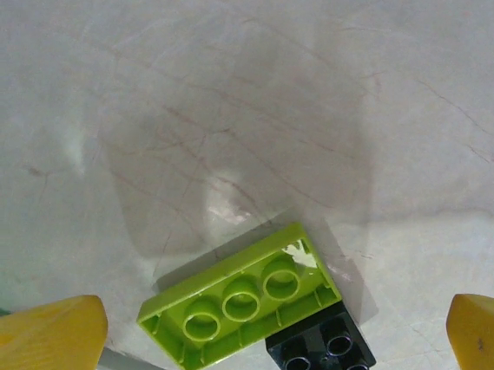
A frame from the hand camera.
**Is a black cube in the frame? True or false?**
True.

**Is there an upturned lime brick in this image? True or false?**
True.

